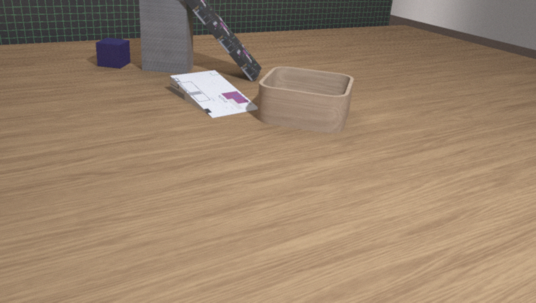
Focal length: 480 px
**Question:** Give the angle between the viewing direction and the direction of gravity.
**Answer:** Approximately 65°

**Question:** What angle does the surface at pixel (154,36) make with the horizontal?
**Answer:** Approximately 90°

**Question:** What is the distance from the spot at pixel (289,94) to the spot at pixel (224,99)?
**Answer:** Approximately 12 centimeters

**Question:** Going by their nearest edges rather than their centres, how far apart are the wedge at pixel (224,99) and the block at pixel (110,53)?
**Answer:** Approximately 15 centimeters

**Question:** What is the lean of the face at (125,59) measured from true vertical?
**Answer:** Approximately 0°

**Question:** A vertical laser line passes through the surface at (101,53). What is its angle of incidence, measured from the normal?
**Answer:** Approximately 90°

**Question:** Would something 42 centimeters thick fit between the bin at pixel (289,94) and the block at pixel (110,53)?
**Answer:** No

